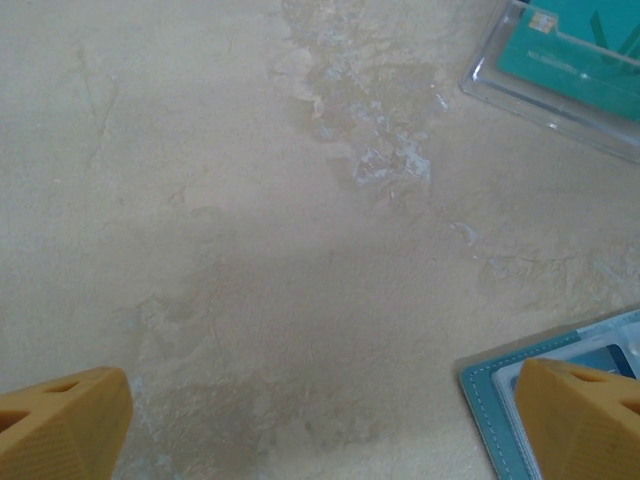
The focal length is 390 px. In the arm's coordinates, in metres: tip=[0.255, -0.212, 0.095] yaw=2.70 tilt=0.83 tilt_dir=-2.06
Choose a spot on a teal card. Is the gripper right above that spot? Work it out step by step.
Teal card: pixel (552, 50)
Going straight down, the gripper lands at: (309, 384)
Gap right in the image ≈ 0.125 m
Gap up in the image ≈ 0.165 m
Image right, in the arm's axes = (cos(yaw), sin(yaw)) = (cos(2.70), sin(2.70)) = (-0.904, 0.427)
Image up, in the arm's axes = (-sin(yaw), cos(yaw)) = (-0.427, -0.904)
Move = gap right × image right + gap up × image up = 0.125 × (-0.904, 0.427) + 0.165 × (-0.427, -0.904) = (-0.183, -0.096) m
New position = tip + move = (0.255, -0.212) + (-0.183, -0.096) = (0.072, -0.308) m
Distance to move = √((-0.183)² + (-0.096)²) = 0.207 m
Lined up (within 0.02 m)? 0.207 ≥ 0.02, so no
